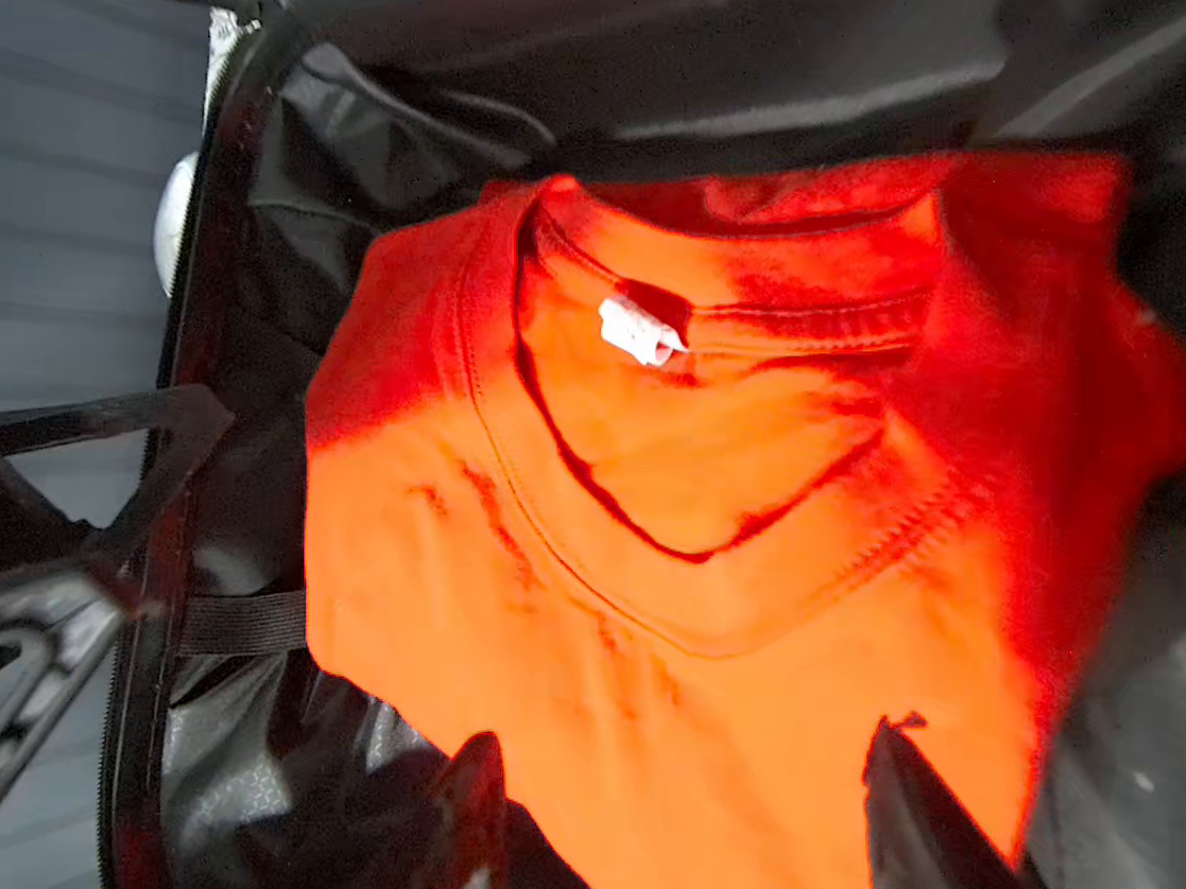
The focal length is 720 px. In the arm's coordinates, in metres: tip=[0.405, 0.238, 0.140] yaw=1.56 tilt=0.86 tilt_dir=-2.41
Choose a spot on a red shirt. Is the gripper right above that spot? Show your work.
Red shirt: pixel (793, 535)
Where the gripper would land: (849, 683)
Gap right in the picture: about -0.011 m
Gap up in the picture: about 0.025 m
Picture right, in the arm's axes = (cos(yaw), sin(yaw)) = (cos(1.56), sin(1.56)) = (0.011, 1.000)
Picture up, in the arm's axes = (-sin(yaw), cos(yaw)) = (-1.000, 0.011)
Move = gap right * picture right + gap up * picture up = -0.011 * (0.011, 1.000) + 0.025 * (-1.000, 0.011) = (-0.025, -0.011) m
Goal = tip + move = (0.405, 0.238) + (-0.025, -0.011) = (0.380, 0.227) m
Distance to move = sqrt((-0.025)^2 + (-0.011)^2) = 0.027 m
Lined up (within 0.02 m)? 0.027 >= 0.02, so no
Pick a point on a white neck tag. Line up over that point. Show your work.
White neck tag: pixel (631, 327)
Where the gripper would land: (849, 683)
Gap right in the picture: about -0.073 m
Gap up in the picture: about 0.075 m
Picture right, in the arm's axes = (cos(yaw), sin(yaw)) = (cos(1.56), sin(1.56)) = (0.011, 1.000)
Picture up, in the arm's axes = (-sin(yaw), cos(yaw)) = (-1.000, 0.011)
Move = gap right * picture right + gap up * picture up = -0.073 * (0.011, 1.000) + 0.075 * (-1.000, 0.011) = (-0.076, -0.072) m
Goal = tip + move = (0.405, 0.238) + (-0.076, -0.072) = (0.329, 0.166) m
Distance to move = sqrt((-0.076)^2 + (-0.072)^2) = 0.105 m
Lined up before the move (within 0.02 m)? 0.105 >= 0.02, so no
